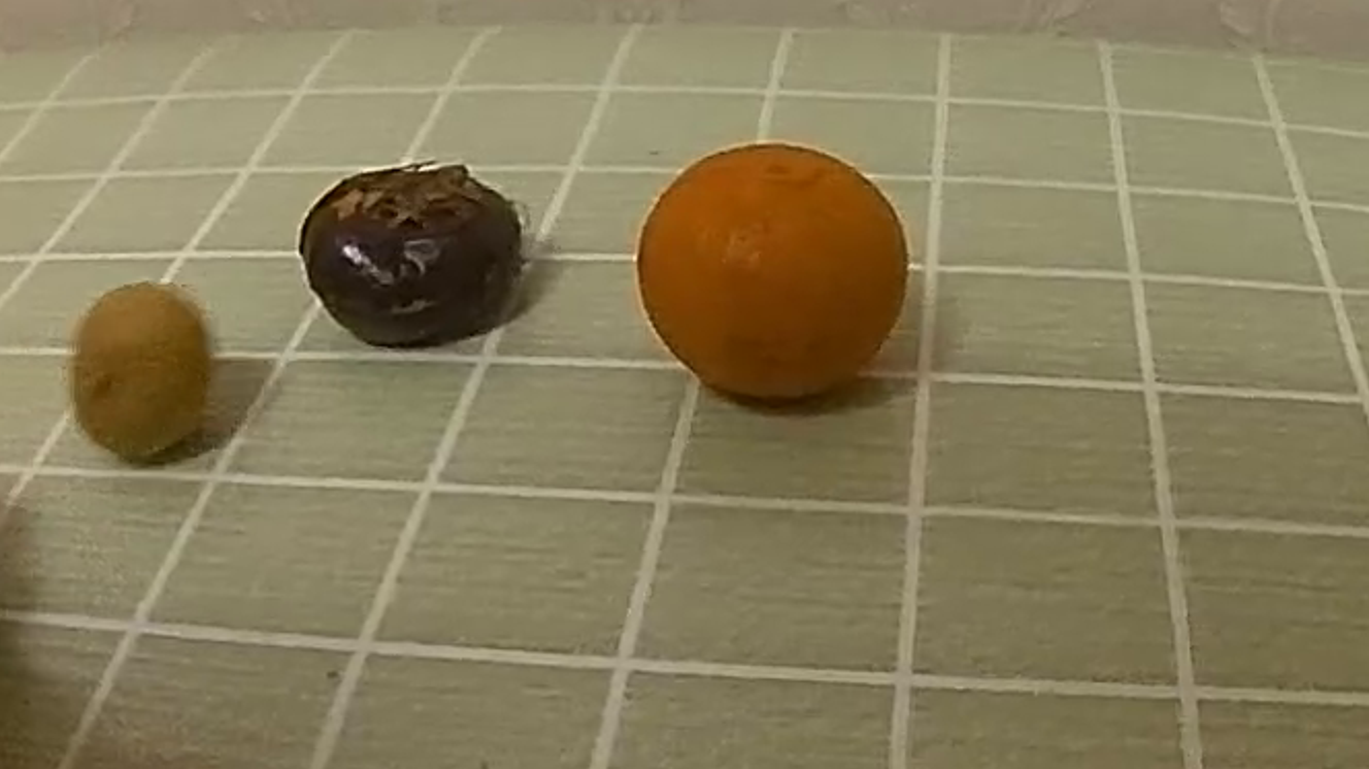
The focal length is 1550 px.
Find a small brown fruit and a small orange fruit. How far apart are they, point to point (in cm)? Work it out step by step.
Small brown fruit: pixel (141, 370), depth ≈ 22.7 cm
Small orange fruit: pixel (770, 256), depth ≈ 23.4 cm
Gap across the image ≈ 10.3 cm
Depth gap = 23.4 − 22.7 = 0.7 cm
Straight-line distance = √(gap across the image² + depth gap²) = √(10.3² + 0.7²) = 10.3 cm
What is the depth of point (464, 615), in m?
0.218
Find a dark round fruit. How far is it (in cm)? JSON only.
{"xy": [415, 256], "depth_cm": 25.7}
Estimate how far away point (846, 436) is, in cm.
24.9
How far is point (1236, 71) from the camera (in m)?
0.358
